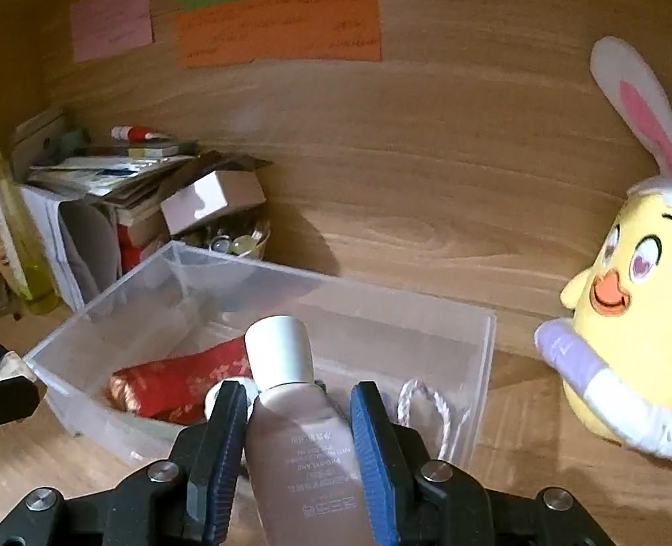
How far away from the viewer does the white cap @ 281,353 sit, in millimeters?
Roughly 125 mm from the viewpoint.

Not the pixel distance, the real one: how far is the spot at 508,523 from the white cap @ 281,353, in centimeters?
I get 8.3 cm.

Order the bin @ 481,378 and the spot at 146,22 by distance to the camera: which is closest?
The bin @ 481,378 is in front.

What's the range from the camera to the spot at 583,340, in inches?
The spot at 583,340 sits about 8.5 in away.

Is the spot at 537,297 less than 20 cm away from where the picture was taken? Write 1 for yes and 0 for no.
0

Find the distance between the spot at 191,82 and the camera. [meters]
Roughly 0.364 m.

